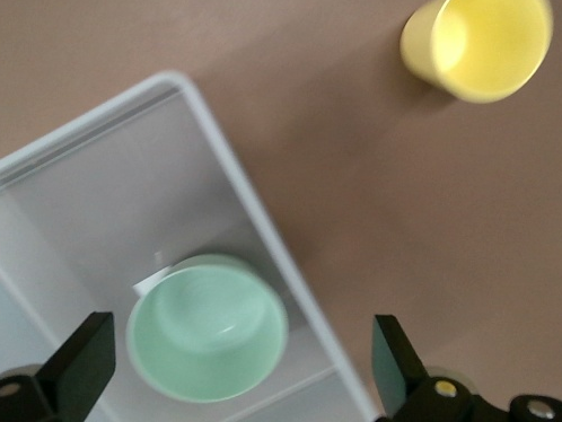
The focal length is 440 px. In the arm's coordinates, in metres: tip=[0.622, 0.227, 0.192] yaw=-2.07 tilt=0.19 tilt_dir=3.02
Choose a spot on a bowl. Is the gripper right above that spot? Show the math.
Bowl: at (208, 327)
Going straight down, the gripper lands at: (243, 169)
Error right in the picture ≈ -0.037 m
Error up in the picture ≈ -0.145 m
Picture right, in the arm's axes = (cos(yaw), sin(yaw)) = (cos(-2.07), sin(-2.07)) = (-0.479, -0.878)
Picture up, in the arm's axes = (-sin(yaw), cos(yaw)) = (0.878, -0.479)
Move = error right × picture right + error up × picture up = -0.037 × (-0.479, -0.878) + (-0.145) × (0.878, -0.479) = (-0.110, 0.102) m
Goal = tip + move = (0.622, 0.227) + (-0.110, 0.102) = (0.512, 0.329) m
Length of the move = √((-0.110)² + 0.102²) = 0.150 m
Lined up (within 0.02 m)? 0.150 ≥ 0.02, so no
